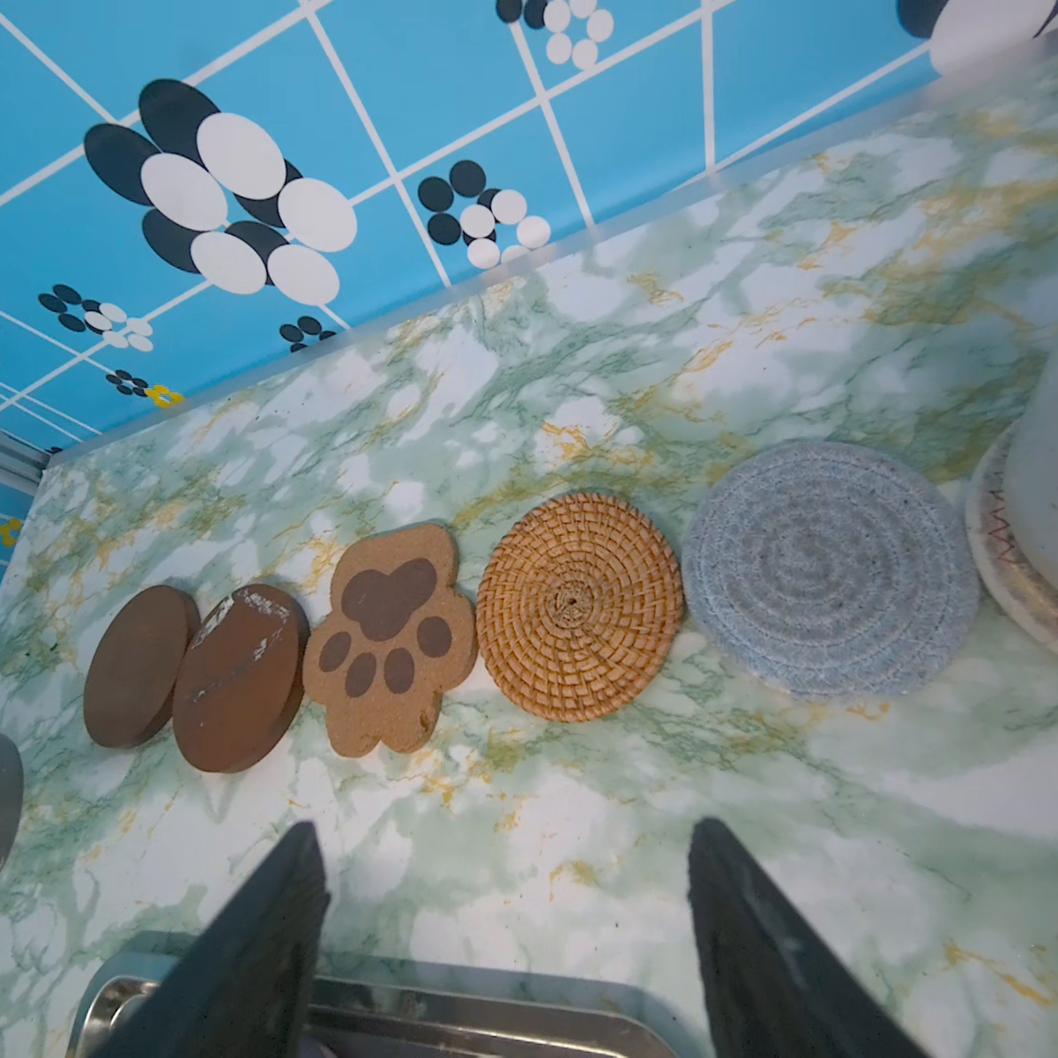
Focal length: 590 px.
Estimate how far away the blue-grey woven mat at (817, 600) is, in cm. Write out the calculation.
Actual size ≈ 10.2 cm
Opposite edges: (775, 685), (890, 456)
Size in pixels = √((890 − 775)² + (685 − 456)²) = 256 px
Distance = focal length × actual size ÷ size in pixels = 590 × 10.2 ÷ 256 = 23.5 cm
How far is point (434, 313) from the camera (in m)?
0.436
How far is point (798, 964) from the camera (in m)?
0.063
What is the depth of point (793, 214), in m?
0.322
